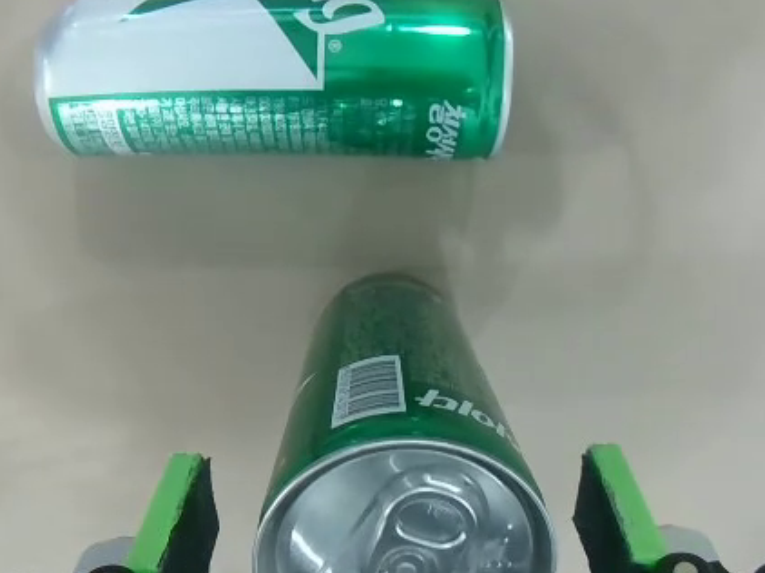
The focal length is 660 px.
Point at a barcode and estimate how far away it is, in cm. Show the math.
Pixel: (370, 387)
Opposite edges: (336, 396), (401, 380)
Size in the image = √((401 − 336)² + (396 − 380)²) = 67 px
Actual size ≈ 1.3 cm
Distance = focal length × actual size ÷ size in the image = 660 × 1.3 ÷ 67 = 12.8 cm
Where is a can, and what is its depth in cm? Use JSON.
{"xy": [238, 67], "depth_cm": 16.7}
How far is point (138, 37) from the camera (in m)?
0.165
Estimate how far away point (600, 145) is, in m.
0.211
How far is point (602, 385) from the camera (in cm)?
23.1
